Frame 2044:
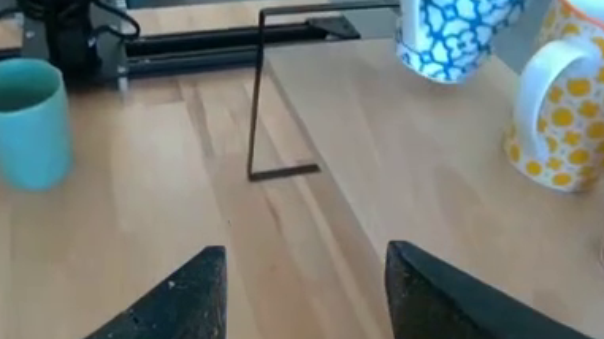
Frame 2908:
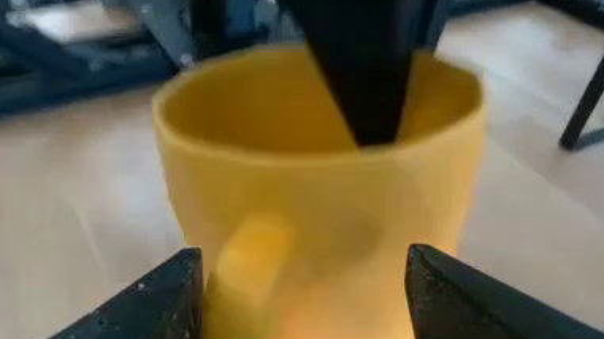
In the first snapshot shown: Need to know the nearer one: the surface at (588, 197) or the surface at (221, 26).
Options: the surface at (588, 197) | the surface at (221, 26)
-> the surface at (588, 197)
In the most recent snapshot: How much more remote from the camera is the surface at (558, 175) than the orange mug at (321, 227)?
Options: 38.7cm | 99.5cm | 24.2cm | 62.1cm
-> 24.2cm
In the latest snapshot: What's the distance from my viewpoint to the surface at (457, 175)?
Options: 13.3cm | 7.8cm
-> 13.3cm
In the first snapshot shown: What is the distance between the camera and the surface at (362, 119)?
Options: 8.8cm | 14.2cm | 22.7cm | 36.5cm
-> 36.5cm
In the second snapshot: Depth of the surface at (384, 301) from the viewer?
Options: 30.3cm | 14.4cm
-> 14.4cm
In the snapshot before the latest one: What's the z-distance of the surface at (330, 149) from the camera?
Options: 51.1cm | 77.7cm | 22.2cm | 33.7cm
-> 33.7cm
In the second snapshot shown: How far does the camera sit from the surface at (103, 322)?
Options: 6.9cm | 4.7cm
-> 6.9cm
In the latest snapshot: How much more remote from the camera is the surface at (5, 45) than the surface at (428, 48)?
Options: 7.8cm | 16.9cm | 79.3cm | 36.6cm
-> 16.9cm
